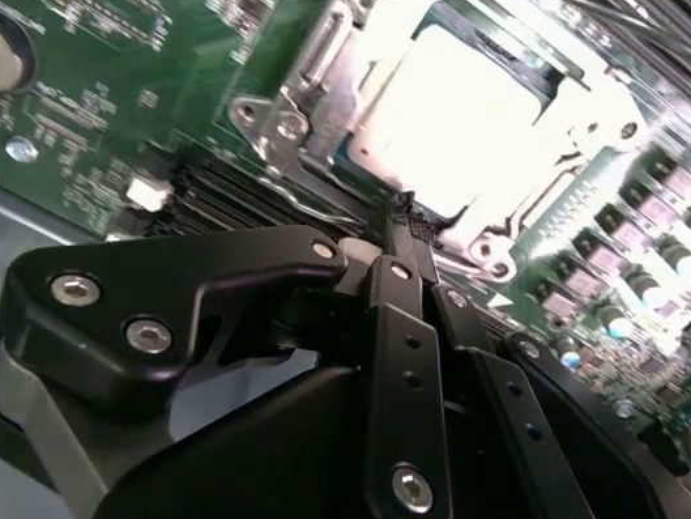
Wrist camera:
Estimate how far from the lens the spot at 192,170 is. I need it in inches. 5.7 in.
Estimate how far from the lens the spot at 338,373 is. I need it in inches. 3.4 in.
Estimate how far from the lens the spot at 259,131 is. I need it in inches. 5.9 in.
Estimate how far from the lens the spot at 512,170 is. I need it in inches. 5.8 in.
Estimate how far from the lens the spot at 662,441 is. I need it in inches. 7.7 in.
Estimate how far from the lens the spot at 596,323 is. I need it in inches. 7.1 in.
